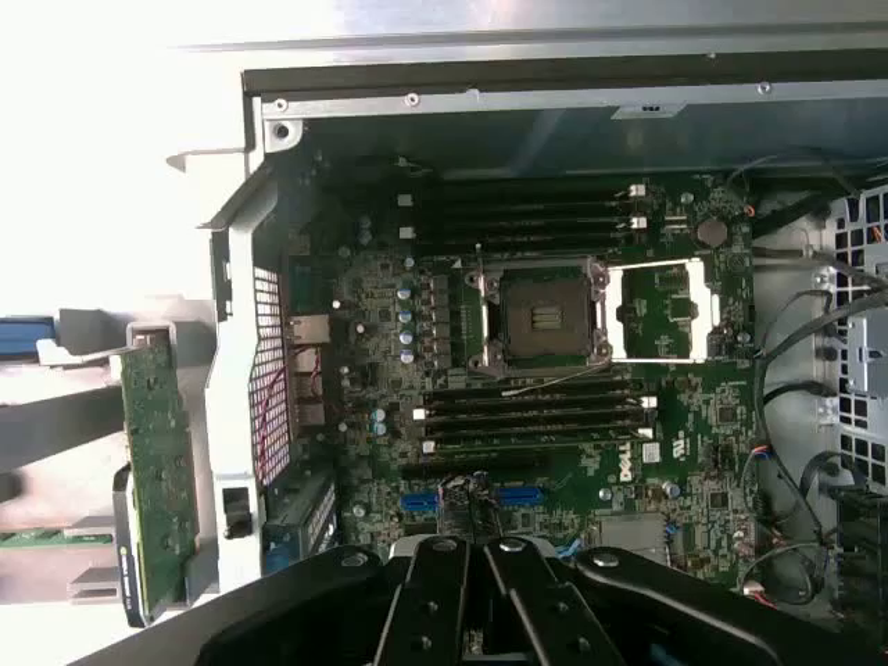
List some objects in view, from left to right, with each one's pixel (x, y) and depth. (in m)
1. blue plastic part: [278, 558], 0.242 m
2. blue plastic part: [523, 496], 0.361 m
3. green computer motherboard: [586, 346], 0.359 m
4. black cable: [767, 521], 0.370 m
5. black cable: [801, 255], 0.379 m
6. black cable: [813, 582], 0.358 m
7. black cable: [816, 462], 0.354 m
8. black cable: [817, 389], 0.378 m

